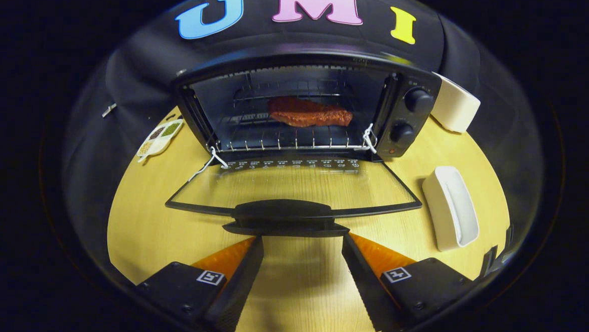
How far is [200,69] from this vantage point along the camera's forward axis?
13.1 cm

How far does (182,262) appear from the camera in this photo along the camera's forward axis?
0.169 m

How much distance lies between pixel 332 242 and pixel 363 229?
0.047 metres

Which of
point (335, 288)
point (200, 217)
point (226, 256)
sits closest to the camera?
point (226, 256)

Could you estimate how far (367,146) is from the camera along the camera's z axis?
9.24 inches

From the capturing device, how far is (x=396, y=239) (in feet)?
0.567

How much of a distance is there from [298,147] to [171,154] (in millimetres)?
324

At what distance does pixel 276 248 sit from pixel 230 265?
0.114 metres

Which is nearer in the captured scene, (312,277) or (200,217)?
(312,277)

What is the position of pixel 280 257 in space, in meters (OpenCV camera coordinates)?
(-0.020, 0.133, 0.180)

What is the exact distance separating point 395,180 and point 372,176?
4.3 centimetres

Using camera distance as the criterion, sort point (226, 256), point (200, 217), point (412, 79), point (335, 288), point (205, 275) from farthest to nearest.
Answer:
point (200, 217), point (335, 288), point (412, 79), point (226, 256), point (205, 275)

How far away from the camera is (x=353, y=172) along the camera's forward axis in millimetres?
253

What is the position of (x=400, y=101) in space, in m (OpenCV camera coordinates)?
(0.125, -0.091, 0.152)

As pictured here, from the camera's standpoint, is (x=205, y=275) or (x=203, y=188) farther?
(x=203, y=188)

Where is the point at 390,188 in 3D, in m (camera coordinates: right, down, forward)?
(0.152, 0.039, 0.228)

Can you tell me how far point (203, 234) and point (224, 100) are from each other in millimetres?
259

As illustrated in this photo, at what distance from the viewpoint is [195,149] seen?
0.326m

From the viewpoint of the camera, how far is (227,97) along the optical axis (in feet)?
0.867

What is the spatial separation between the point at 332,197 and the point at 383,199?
79mm

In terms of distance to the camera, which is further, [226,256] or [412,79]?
[412,79]

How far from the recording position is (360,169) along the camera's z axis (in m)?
0.256

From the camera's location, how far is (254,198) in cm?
23.6
